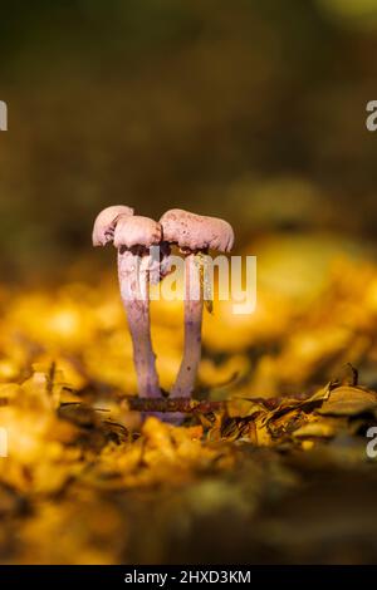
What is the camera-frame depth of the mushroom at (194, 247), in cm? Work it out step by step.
Opposite edges: (177, 209), (189, 397)
Actual span across the line of sight: about 5.4 cm
Span in the image = sqrt((189 - 177)^2 + (397 - 209)^2) = 188 px
Focal length: about 2240 px
Depth = focal length * actual span / span in the image = 2240 * 5.4 / 188 = 64.3 cm
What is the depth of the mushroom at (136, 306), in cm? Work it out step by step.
Opposite edges: (139, 215), (139, 396)
Actual span across the line of sight: about 5.3 cm
Span in the image = 396 - 215 = 181 px
Depth = focal length * actual span / span in the image = 2240 * 5.3 / 181 = 65.6 cm
